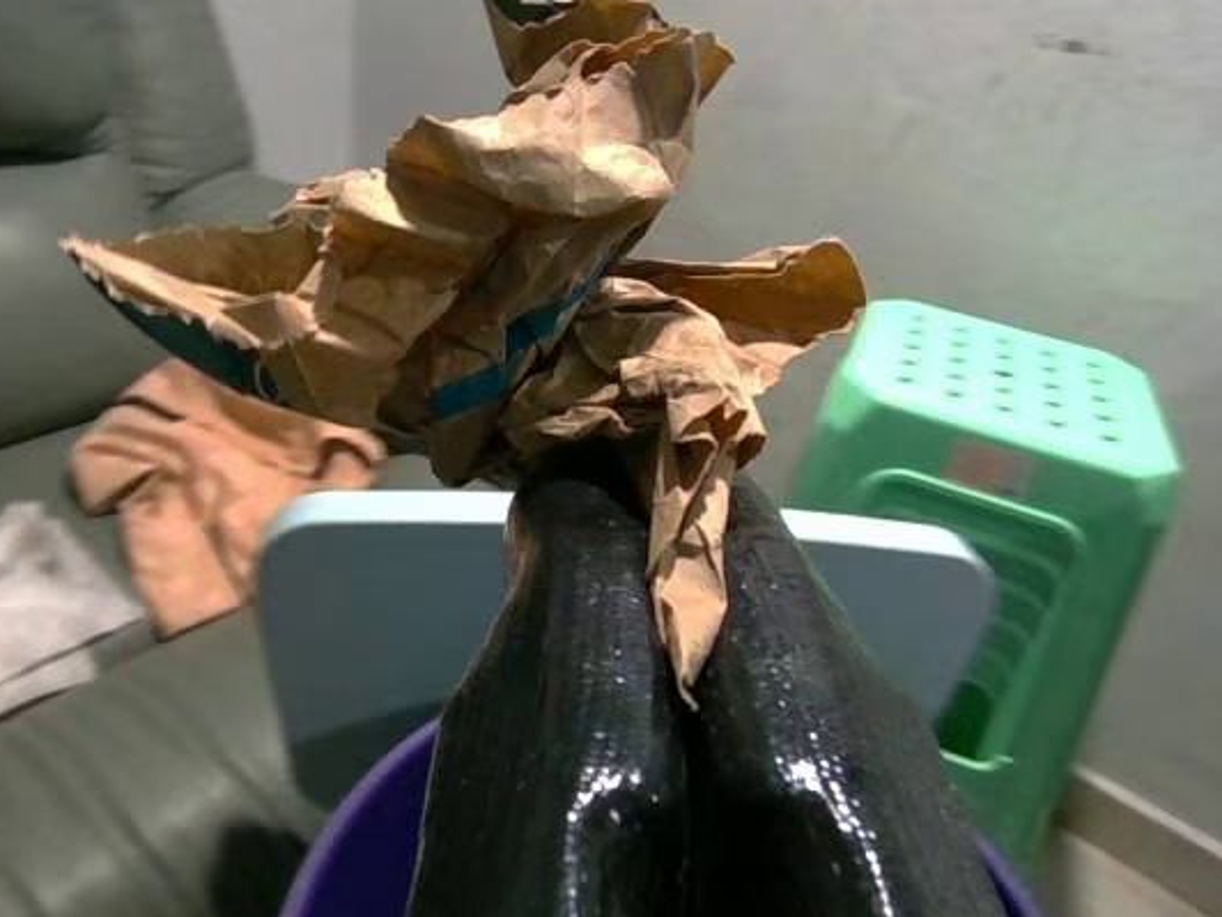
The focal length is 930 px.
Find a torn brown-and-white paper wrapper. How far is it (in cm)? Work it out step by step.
Location: (451, 302)
Edges: (395, 436), (665, 22)
Size in the image = sqrt((665 - 395)^2 + (436 - 22)^2) = 494 px
True size: about 5.1 cm
Distance = focal length * true size / size in the image = 930 * 5.1 / 494 = 9.6 cm
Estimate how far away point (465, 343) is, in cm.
9.4
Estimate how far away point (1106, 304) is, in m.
0.912
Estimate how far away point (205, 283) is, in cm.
9.9
